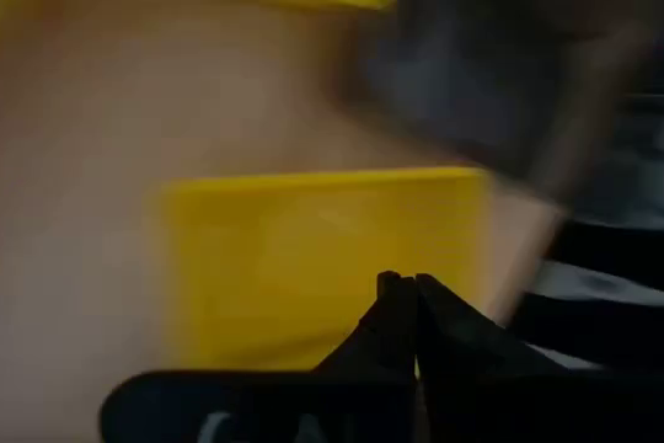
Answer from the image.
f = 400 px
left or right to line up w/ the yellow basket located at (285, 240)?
left
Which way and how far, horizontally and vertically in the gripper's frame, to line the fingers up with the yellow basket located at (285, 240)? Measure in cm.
6.6 to the left, 3.3 down
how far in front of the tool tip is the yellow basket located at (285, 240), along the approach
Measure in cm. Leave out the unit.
12.2
